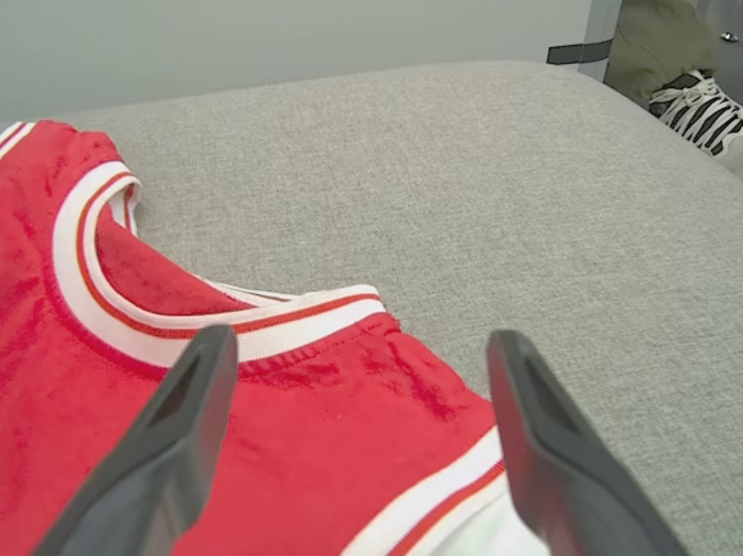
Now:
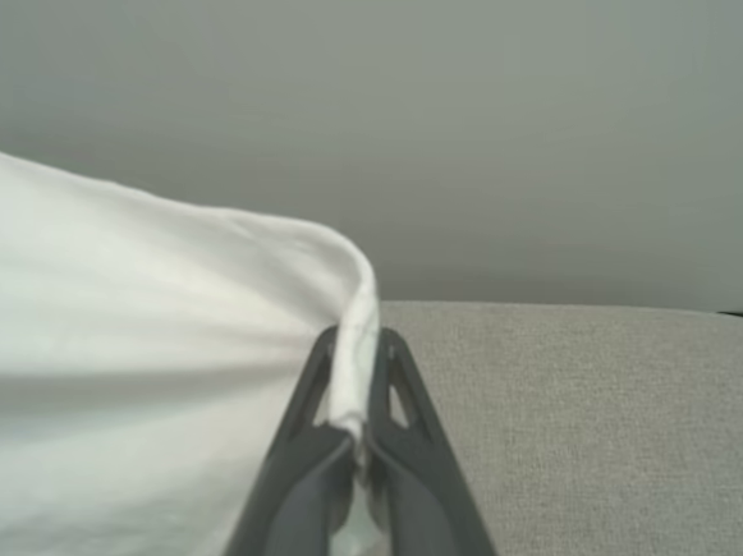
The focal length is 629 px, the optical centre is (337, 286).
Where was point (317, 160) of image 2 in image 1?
[171, 17]
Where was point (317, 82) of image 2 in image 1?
out of view
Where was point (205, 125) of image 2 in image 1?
out of view
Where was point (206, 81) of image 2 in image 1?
out of view
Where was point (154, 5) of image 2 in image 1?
out of view
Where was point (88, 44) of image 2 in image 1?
out of view
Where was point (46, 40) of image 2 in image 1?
out of view
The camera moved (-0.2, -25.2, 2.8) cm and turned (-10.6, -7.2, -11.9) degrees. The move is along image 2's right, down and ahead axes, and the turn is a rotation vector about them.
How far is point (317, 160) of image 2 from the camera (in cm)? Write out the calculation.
Match in image 1: (171, 17)
Lens distortion: small
With the camera's turn undone = (171, 17) rotated by (10.6, 7.2, 11.9) degrees = (316, -150)
Parallax in y = -150 - 160 = -310 px
Pixels from centre = -150 - 286 = -436 px
Depth = (focal length · move down - pixels from centre · move ahead) / parallax = (629 · (-25.2) - (-436) · 2.8) / (-310) = (-15850.8 - (-1220.8)) / (-310) = -14630 / (-310) = 47.2 cm
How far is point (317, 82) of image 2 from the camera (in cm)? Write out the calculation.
Match in image 1: out of view, so can't triangulate
Depth by eye ≈ 42.0 cm
